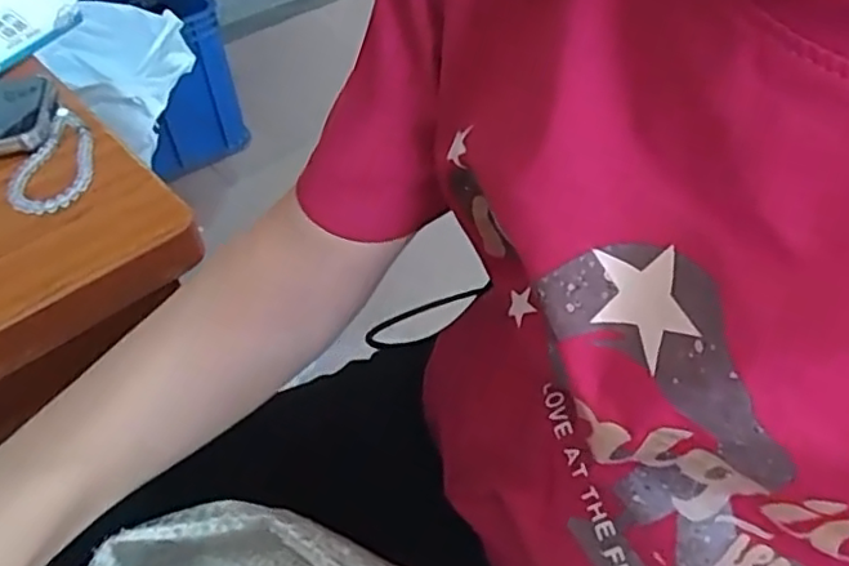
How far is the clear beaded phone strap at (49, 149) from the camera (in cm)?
48.0
